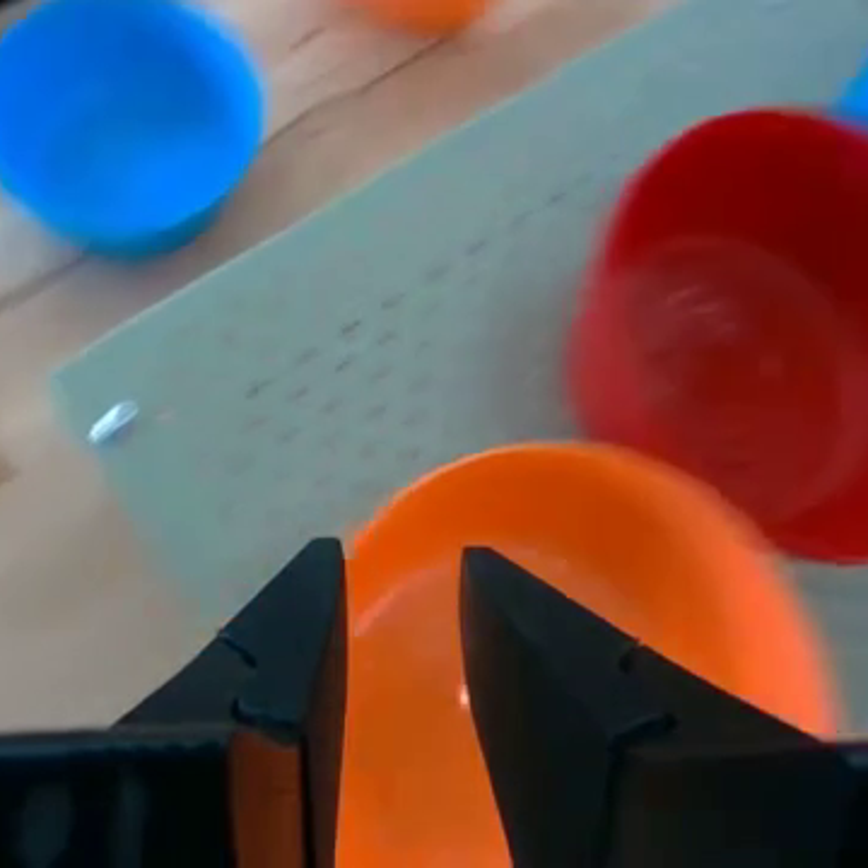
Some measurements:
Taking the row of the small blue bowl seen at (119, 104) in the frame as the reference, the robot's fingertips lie below it.
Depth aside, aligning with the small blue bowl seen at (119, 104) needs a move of 120 mm left and 80 mm up.
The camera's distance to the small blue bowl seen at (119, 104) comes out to 379 mm.
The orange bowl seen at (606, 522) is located 87 mm from the end effector's fingertips.
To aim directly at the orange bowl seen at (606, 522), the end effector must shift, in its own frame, down.
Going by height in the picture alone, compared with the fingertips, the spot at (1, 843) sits lower.
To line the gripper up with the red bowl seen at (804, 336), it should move 130 mm right and 5 mm up.
